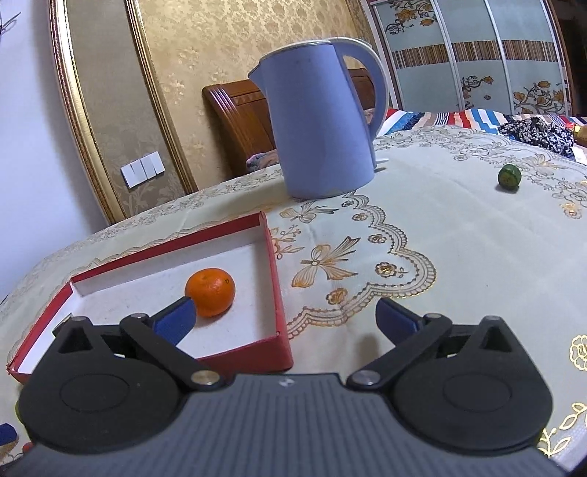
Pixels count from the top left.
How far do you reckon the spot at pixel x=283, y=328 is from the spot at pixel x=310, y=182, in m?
Estimated: 0.278 m.
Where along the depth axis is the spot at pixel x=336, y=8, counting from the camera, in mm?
Around 1910 mm.
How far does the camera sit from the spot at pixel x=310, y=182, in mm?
It's roughly 401 mm from the lens.
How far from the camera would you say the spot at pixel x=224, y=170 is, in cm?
Its depth is about 130.7 cm.
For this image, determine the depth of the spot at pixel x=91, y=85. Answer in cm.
Looks like 74.8 cm.
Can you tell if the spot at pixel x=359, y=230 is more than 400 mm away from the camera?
no
